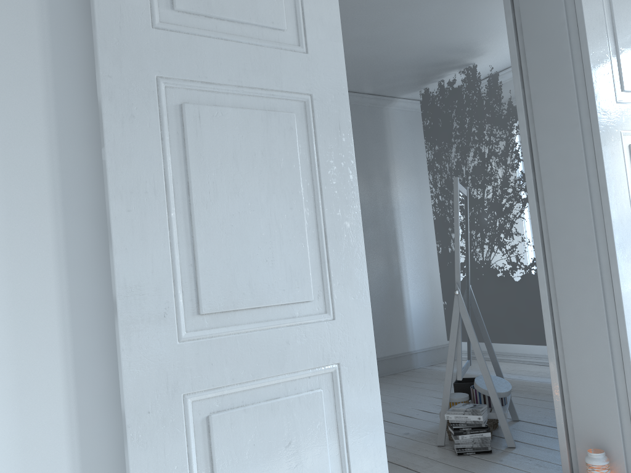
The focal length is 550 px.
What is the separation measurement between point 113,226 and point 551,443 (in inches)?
106

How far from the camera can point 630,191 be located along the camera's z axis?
2270 millimetres

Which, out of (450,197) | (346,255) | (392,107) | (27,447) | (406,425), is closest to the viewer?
(27,447)

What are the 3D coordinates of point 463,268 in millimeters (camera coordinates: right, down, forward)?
(897, 135, 3308)

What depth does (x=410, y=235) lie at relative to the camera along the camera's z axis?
575 centimetres

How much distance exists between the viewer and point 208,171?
1.28 m

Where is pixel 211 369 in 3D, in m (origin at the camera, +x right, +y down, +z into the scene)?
(-0.24, 0.28, 1.24)

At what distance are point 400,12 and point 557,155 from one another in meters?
1.98

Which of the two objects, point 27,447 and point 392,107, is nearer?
point 27,447

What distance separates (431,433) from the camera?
10.9 feet

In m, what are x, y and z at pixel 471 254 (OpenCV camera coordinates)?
(1.46, 0.07, 5.13)

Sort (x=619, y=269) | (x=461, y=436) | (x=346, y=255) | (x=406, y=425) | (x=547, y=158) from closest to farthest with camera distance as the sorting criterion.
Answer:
(x=346, y=255) < (x=619, y=269) < (x=547, y=158) < (x=461, y=436) < (x=406, y=425)

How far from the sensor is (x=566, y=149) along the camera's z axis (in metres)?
2.35

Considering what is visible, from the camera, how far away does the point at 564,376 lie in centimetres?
243

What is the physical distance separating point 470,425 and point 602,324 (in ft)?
3.12

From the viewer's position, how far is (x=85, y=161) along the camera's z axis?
1.21 m

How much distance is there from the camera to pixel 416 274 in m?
5.74

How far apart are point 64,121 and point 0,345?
49 centimetres

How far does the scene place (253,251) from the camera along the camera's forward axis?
52.2 inches

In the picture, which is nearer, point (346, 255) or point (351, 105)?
point (346, 255)

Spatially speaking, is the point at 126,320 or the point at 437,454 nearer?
the point at 126,320

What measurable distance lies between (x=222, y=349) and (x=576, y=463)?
75.6 inches

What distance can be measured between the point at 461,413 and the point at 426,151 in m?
3.69
